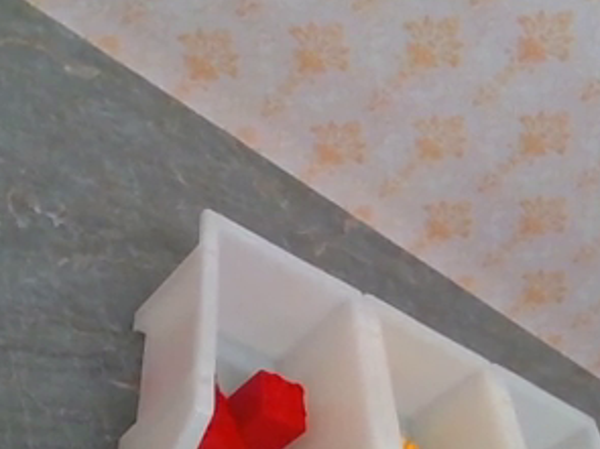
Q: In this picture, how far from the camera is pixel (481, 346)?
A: The picture puts pixel (481, 346) at a depth of 75.3 centimetres.
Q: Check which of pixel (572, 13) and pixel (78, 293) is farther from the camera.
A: Of pixel (572, 13) and pixel (78, 293), the camera is farther from pixel (572, 13).
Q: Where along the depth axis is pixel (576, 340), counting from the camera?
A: From where the picture was taken, pixel (576, 340) is about 89.3 centimetres away.
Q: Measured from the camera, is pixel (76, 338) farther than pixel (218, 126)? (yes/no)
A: No
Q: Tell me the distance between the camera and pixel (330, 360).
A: In this image, the depth of pixel (330, 360) is roughly 48.6 centimetres.
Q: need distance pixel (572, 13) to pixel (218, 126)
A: In the real scene, pixel (572, 13) and pixel (218, 126) are separated by 30.9 centimetres, point to point.
